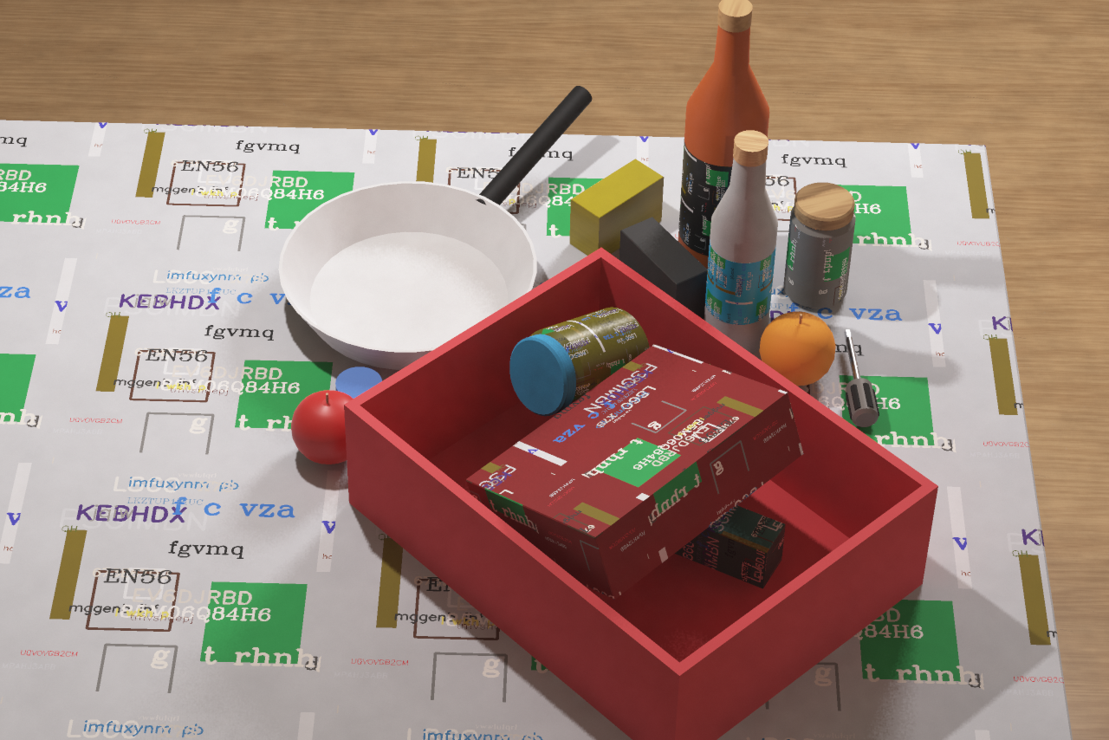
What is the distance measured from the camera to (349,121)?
4.05m

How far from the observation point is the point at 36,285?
8.500 feet

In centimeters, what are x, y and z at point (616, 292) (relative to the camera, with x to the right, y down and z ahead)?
(5.6, -6.9, 246.0)

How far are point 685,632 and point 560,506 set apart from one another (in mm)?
178

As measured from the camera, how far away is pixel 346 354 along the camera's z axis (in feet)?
8.26

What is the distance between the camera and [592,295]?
97.40 inches

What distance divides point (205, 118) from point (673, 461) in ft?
6.53

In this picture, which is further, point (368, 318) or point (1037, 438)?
point (1037, 438)

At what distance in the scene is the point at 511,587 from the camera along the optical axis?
2.24 metres

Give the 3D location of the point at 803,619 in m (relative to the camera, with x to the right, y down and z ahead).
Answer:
(0.200, 0.200, 2.205)

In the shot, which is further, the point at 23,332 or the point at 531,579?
the point at 23,332

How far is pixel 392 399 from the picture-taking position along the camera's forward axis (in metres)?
2.34

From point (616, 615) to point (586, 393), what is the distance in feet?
0.82

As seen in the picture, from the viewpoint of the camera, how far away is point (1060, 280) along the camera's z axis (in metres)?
3.82

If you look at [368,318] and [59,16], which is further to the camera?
[59,16]

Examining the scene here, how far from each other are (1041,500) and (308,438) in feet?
4.61

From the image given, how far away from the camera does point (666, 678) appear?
211.9 centimetres
